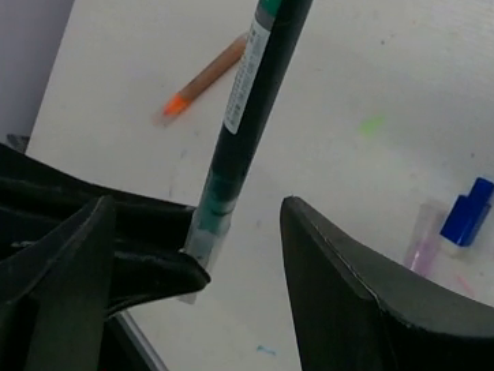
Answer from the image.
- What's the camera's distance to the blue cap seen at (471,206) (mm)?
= 251
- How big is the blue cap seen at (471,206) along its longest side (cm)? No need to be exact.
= 3
